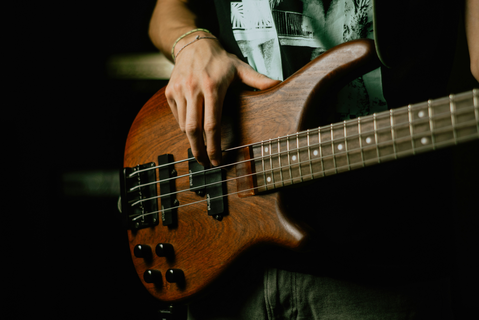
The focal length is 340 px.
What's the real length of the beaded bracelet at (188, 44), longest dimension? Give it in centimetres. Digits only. 6.0
